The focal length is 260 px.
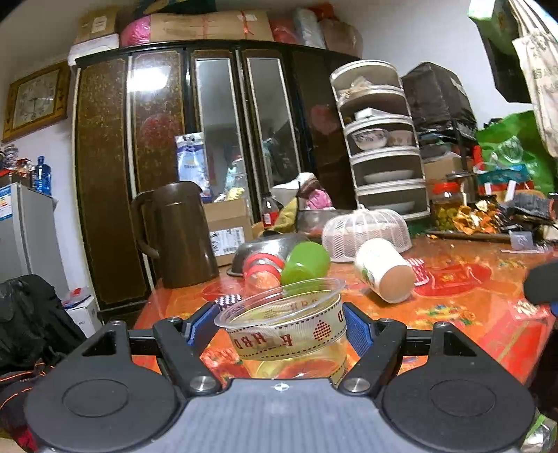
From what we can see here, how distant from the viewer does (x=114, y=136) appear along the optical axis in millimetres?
1014

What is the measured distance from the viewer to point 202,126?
120.1 cm

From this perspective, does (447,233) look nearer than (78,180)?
Yes

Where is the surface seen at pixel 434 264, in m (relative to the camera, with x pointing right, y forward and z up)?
(0.285, 0.415, -0.032)

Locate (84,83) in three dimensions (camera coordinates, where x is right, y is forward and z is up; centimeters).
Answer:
(-105.5, 89.0, 88.6)

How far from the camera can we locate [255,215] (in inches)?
53.18

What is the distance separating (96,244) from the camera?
1.018 m

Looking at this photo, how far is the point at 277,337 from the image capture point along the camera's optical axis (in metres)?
0.115

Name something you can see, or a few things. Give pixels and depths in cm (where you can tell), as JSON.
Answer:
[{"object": "orange table", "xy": [453, 314], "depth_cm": 23.4}, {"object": "clear plastic cup", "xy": [283, 328]}]

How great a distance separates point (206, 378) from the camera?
0.199 feet

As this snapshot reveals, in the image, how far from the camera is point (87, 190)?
0.981m

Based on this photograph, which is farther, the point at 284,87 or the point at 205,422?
the point at 284,87

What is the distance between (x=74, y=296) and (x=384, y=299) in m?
1.438

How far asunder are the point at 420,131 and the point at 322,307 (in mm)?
1279

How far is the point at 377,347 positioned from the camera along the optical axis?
0.256 feet

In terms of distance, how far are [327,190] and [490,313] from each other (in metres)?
1.393

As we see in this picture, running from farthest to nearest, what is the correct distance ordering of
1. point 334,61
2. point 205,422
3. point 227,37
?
point 334,61 > point 227,37 > point 205,422

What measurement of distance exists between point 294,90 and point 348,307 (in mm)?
1590
